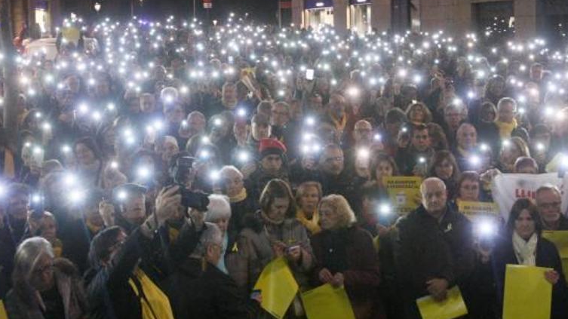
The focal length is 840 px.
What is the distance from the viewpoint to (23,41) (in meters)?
25.9

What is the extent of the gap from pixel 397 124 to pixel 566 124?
6.19ft

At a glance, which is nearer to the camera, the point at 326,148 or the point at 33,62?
the point at 326,148

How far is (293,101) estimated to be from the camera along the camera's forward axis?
11.5m

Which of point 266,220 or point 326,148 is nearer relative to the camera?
point 266,220

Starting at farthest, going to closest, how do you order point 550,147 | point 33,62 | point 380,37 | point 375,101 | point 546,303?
1. point 380,37
2. point 33,62
3. point 375,101
4. point 550,147
5. point 546,303

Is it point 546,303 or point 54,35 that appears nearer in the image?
point 546,303

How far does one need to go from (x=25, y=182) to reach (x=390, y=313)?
4.29 meters

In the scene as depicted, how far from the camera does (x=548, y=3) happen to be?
102 ft

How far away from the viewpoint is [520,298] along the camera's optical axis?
580cm

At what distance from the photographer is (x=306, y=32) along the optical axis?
29.6 m

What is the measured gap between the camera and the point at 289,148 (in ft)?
32.9

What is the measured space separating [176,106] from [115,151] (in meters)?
1.50

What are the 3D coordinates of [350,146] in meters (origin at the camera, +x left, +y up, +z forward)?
(-0.74, 0.14, 9.36)

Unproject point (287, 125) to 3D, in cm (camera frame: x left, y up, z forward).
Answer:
(-4, 42, 1029)

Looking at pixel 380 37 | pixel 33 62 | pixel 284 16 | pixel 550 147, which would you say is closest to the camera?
pixel 550 147

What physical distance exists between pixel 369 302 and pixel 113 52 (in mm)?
17770

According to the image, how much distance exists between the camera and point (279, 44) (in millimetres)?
25109

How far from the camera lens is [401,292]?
6021 millimetres

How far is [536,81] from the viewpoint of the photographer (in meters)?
13.7

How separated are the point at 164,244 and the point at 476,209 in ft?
9.56

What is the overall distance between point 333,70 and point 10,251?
464 inches

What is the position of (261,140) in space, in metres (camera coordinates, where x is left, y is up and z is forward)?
(0.24, 0.20, 8.94)
